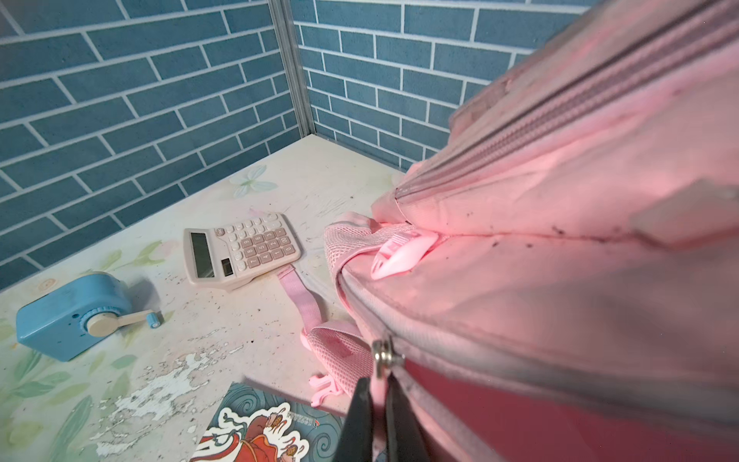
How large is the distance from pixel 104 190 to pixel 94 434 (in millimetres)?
407

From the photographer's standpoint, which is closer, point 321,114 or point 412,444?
point 412,444

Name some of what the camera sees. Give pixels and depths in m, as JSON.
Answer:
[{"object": "pink strap", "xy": [299, 295], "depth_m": 0.361}, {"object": "blue crank sharpener", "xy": [76, 316], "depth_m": 0.300}, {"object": "metal zip slider", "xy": [382, 356], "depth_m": 0.082}, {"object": "calculator", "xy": [239, 249], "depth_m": 0.395}]

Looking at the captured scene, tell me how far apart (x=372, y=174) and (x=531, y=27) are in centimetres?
32.7

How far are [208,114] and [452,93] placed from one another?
1.641 feet

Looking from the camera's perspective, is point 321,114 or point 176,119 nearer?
point 176,119

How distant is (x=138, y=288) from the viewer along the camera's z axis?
0.384m

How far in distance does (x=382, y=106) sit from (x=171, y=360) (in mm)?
528

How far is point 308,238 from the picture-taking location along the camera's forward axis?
1.429ft

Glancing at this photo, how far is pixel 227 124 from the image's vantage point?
1.938 feet

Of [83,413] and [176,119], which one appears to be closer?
[83,413]

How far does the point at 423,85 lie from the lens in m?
0.457

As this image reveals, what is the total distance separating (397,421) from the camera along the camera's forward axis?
2.81 inches

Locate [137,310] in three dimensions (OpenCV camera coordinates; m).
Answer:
(-0.330, 0.089, 0.358)

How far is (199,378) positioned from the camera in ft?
0.971

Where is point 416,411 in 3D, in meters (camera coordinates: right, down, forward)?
(0.012, 0.046, 0.075)

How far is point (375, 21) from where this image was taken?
1.480 ft

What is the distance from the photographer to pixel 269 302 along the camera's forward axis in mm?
357
